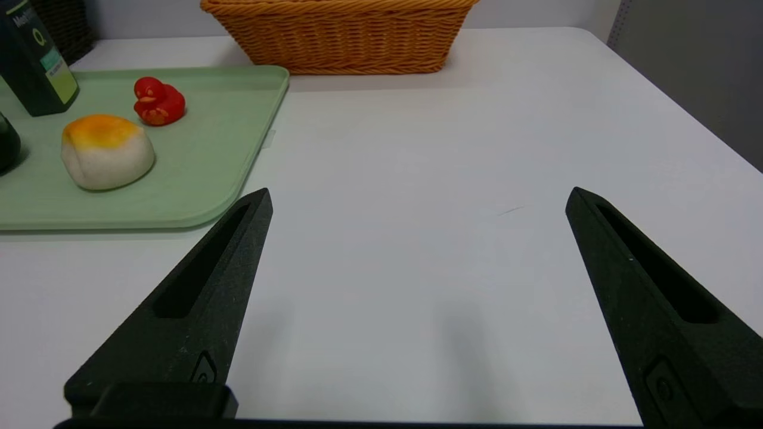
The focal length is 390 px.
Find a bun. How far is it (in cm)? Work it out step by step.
Pixel: (106, 151)
Endpoints: (98, 114), (116, 188)
Apparent span = sqrt((116 - 98)^2 + (188 - 114)^2) = 76 px
Real span: about 5.9 cm
Depth = focal length * real span / apparent span = 390 * 5.9 / 76 = 30.3 cm
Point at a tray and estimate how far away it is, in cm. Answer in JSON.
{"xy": [238, 149], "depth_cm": 33.7}
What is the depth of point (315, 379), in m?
0.188
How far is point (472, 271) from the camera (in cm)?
23.5
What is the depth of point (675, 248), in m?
0.246
